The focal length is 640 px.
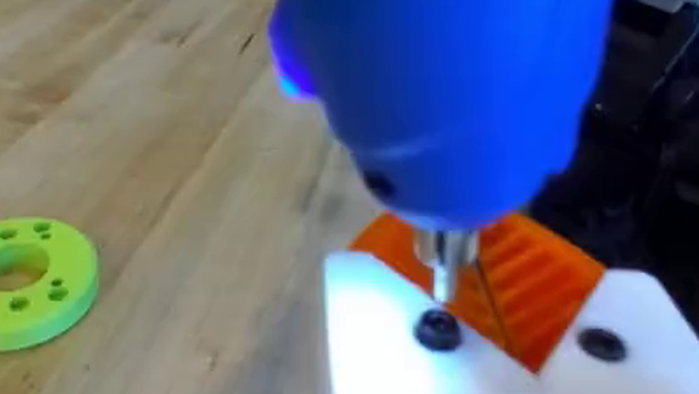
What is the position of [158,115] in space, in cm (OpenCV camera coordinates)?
(-15.7, -6.7, 51.4)

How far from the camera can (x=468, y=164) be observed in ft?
0.301

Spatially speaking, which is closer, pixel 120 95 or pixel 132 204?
pixel 132 204

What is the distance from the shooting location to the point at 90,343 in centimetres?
33.4

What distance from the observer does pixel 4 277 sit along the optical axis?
0.356 meters

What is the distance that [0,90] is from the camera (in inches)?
20.21

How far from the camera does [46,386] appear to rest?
31.1cm

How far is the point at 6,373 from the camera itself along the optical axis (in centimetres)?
31.2

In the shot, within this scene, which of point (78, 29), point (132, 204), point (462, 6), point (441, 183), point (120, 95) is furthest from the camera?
point (78, 29)

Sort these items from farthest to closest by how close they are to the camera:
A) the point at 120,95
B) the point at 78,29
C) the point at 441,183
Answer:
the point at 78,29, the point at 120,95, the point at 441,183

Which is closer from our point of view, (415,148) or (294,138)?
(415,148)

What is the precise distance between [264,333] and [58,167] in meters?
0.206

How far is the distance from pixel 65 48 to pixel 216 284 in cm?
33.7

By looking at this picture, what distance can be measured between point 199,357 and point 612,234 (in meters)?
0.290

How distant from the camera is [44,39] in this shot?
1.944 ft

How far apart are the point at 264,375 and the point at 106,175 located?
202mm

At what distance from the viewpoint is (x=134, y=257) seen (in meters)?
0.387

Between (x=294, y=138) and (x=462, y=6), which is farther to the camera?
(x=294, y=138)

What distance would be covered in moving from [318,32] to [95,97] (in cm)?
49.3

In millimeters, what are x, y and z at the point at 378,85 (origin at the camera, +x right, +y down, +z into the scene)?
(4, -14, 83)

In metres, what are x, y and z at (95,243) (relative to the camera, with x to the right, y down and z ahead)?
(-0.160, 0.029, 0.392)

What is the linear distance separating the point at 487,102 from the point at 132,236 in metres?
0.357

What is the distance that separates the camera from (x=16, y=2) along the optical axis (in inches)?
25.50
